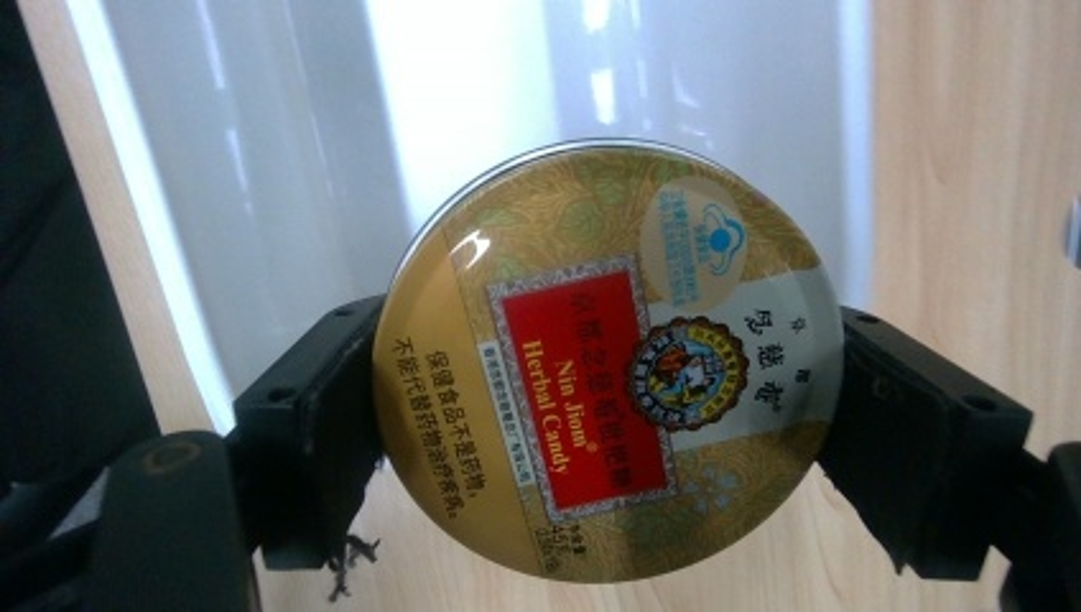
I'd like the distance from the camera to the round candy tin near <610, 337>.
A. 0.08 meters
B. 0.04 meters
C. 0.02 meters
A.

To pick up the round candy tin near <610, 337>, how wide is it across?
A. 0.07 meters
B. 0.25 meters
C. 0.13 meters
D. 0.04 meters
A.

